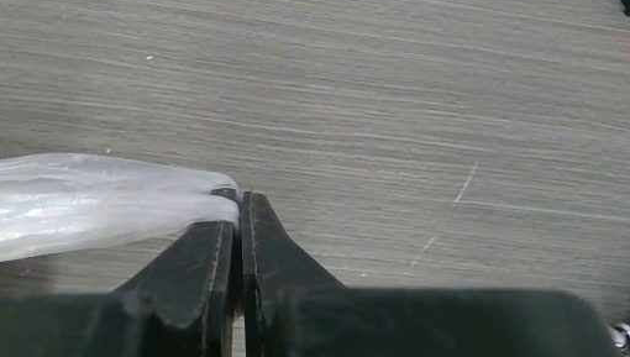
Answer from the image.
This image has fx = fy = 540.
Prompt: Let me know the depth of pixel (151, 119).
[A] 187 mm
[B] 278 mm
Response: B

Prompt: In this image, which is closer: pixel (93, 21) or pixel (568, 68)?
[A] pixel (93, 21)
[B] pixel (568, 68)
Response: A

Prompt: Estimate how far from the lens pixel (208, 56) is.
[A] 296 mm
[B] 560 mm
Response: A

